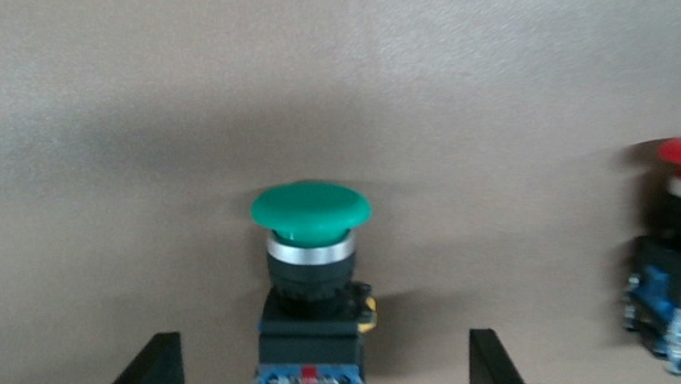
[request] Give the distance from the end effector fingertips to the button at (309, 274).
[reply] 2.4cm in a straight line.
